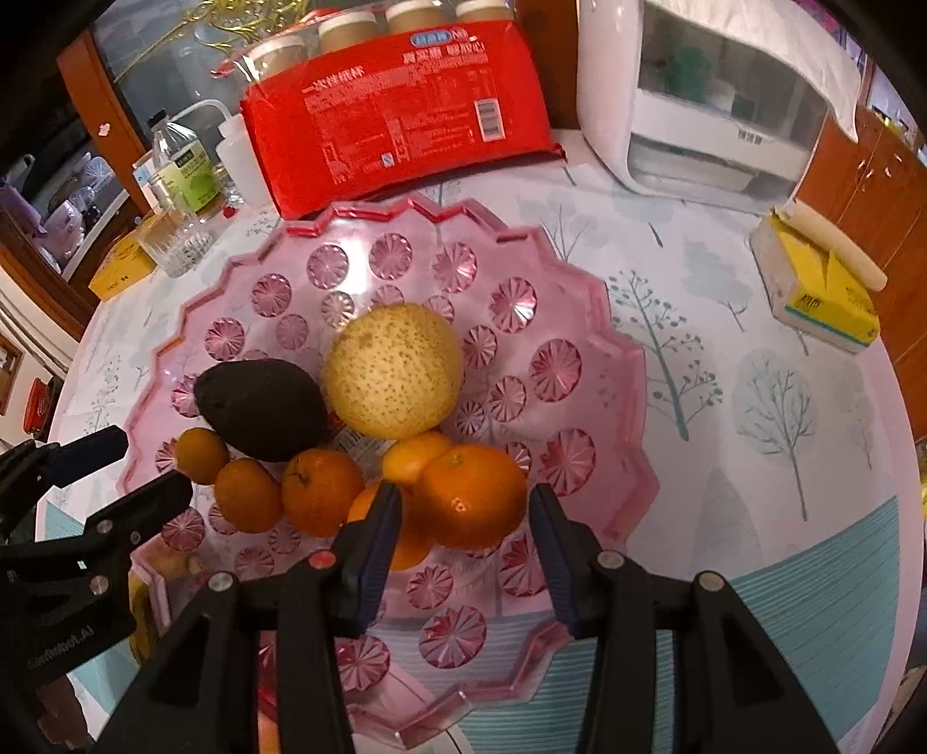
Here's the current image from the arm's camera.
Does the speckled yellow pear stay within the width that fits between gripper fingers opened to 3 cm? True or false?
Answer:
false
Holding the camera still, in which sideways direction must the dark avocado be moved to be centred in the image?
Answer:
right
